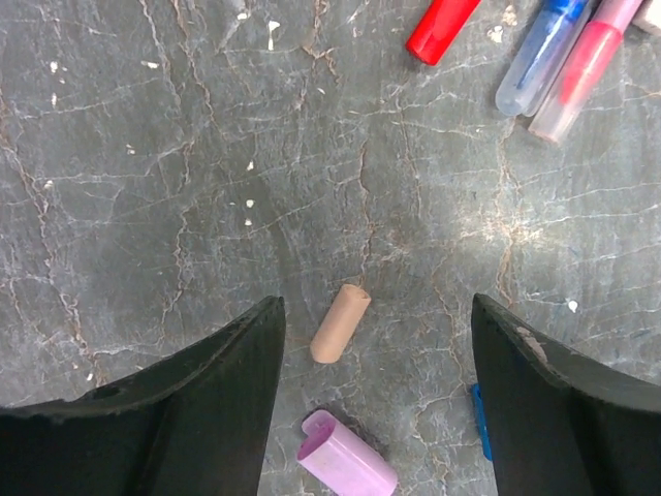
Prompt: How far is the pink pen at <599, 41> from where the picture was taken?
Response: 14.2 centimetres

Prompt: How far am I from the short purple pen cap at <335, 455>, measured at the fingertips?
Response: 7.1 centimetres

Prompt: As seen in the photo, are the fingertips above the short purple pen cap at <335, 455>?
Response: yes

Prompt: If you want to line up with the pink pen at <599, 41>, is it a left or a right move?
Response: right

